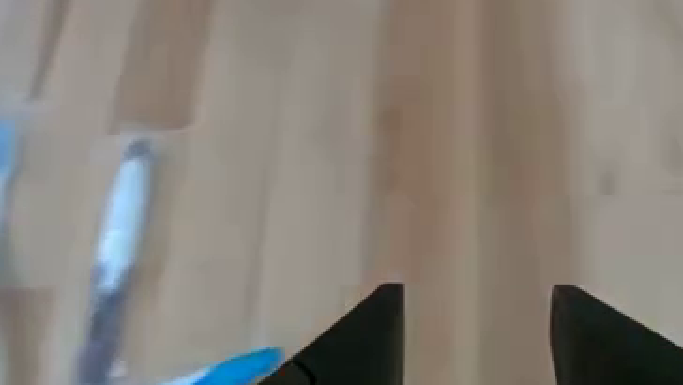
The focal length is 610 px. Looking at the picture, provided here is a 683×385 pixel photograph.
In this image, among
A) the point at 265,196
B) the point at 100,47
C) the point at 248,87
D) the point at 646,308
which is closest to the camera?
the point at 646,308

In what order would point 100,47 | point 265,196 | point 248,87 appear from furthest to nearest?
point 100,47
point 248,87
point 265,196

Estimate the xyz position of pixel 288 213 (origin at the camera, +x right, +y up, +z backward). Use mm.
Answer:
(-21, -9, -259)

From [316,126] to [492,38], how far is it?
0.086m

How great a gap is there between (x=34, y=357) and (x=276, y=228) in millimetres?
117

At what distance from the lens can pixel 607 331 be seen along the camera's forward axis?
0.080 meters

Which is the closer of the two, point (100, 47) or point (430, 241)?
point (430, 241)

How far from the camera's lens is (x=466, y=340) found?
0.214 meters

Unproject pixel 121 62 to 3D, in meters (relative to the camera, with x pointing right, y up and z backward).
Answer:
(-0.110, 0.066, -0.326)

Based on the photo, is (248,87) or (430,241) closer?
(430,241)

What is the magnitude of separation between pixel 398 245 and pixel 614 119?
98 mm

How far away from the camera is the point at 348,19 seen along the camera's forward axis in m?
0.289

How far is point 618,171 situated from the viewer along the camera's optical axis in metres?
0.218

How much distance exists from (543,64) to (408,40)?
0.204 feet

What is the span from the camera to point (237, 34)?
308 millimetres

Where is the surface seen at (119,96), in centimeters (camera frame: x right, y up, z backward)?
(-10.8, 4.7, -31.8)

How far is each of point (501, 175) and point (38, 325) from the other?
20.8 cm

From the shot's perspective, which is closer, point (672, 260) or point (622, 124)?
point (672, 260)

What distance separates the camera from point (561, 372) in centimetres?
9.2

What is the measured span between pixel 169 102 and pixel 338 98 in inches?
3.40

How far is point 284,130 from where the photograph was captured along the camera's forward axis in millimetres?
276

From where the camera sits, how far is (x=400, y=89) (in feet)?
0.868

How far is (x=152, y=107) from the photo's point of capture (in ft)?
1.007
